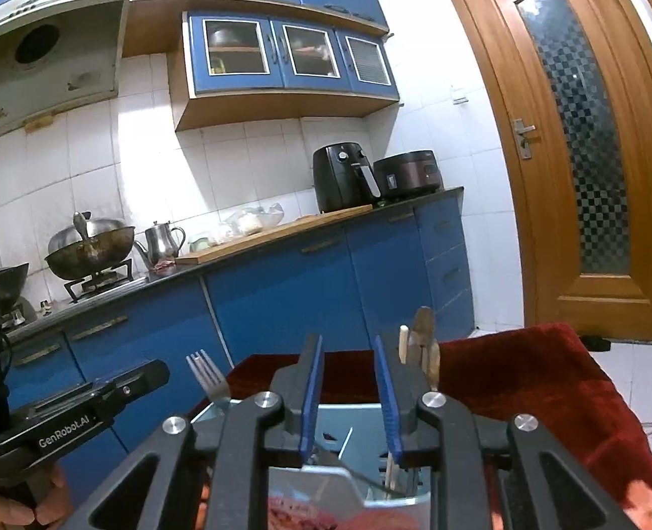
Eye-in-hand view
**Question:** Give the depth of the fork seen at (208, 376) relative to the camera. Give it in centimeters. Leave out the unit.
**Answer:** 24.5

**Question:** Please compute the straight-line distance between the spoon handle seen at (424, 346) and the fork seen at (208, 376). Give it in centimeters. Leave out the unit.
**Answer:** 18.4

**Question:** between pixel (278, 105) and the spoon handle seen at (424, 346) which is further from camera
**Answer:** pixel (278, 105)

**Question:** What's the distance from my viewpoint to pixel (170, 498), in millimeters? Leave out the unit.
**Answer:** 47

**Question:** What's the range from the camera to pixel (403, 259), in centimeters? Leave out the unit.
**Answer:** 114.8

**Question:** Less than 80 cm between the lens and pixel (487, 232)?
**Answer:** Nope.

